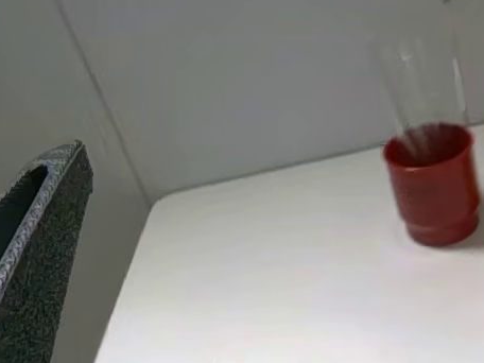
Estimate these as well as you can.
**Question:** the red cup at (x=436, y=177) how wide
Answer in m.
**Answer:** 0.071

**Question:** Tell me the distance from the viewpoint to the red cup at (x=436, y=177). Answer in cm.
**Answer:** 58.5

